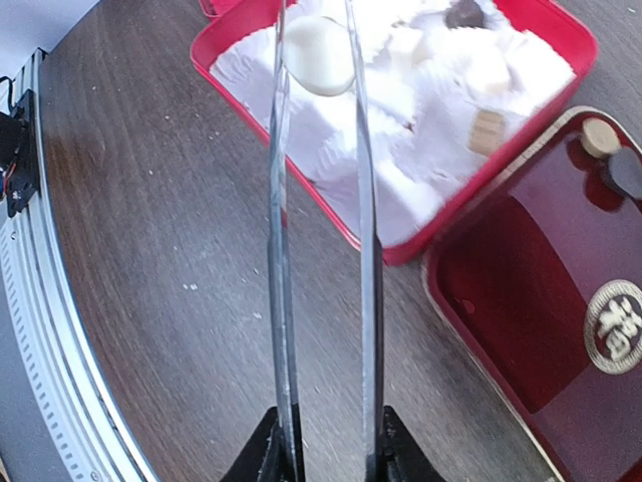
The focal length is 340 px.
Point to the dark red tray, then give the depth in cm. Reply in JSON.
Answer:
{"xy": [531, 301], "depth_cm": 16.6}

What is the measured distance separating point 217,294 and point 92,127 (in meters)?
0.231

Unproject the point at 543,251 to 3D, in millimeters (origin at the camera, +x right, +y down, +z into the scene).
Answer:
(125, 8, 168)

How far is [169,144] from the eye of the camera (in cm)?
24.3

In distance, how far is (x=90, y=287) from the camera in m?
0.241

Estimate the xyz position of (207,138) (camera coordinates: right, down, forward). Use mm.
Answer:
(-88, -74, 234)

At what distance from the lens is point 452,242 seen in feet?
0.593

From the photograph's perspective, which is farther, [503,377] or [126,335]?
[126,335]

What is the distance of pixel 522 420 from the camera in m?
0.152

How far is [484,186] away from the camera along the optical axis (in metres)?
0.148

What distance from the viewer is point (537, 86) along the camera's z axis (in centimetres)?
16.4

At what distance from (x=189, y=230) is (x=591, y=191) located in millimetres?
267

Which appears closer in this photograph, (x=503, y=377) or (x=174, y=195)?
(x=503, y=377)

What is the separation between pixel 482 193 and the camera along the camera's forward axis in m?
0.165

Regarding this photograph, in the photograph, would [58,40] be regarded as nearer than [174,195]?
No

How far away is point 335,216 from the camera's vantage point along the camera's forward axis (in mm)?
146

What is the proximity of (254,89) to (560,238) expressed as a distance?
215mm

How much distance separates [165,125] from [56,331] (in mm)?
219

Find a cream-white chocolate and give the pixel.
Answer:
[317,55]

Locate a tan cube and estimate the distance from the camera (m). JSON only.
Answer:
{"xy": [488, 128], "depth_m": 0.167}
